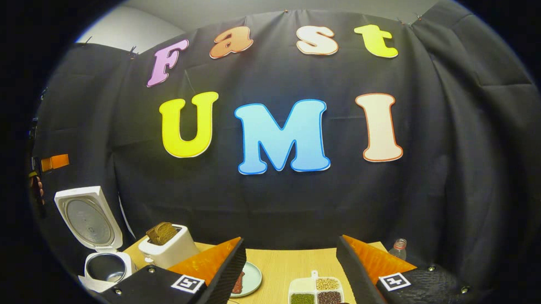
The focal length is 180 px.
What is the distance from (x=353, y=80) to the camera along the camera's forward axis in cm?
62.3

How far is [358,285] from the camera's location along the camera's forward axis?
0.067m

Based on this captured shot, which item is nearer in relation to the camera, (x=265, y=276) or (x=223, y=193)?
(x=265, y=276)

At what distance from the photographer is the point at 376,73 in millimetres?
608

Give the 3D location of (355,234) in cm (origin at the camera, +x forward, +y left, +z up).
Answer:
(58.4, -33.6, -37.5)

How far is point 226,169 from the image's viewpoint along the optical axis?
0.683 meters

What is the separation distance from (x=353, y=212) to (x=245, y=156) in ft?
1.590

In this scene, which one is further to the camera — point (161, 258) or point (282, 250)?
point (282, 250)

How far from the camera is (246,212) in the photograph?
0.665 meters

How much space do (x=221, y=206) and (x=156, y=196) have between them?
381 millimetres

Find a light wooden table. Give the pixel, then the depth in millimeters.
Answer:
[288,263], 518 millimeters

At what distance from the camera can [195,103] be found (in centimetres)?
71.3

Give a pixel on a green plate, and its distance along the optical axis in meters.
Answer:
(250, 278), 0.440 meters

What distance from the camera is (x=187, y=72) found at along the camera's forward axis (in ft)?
2.398

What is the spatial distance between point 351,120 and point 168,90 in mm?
858

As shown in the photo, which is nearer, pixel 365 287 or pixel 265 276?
pixel 365 287

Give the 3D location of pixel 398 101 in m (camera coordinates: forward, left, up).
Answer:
(0.583, -0.528, 0.259)

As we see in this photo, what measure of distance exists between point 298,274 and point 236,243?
0.503 meters

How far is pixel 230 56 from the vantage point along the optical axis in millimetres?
709
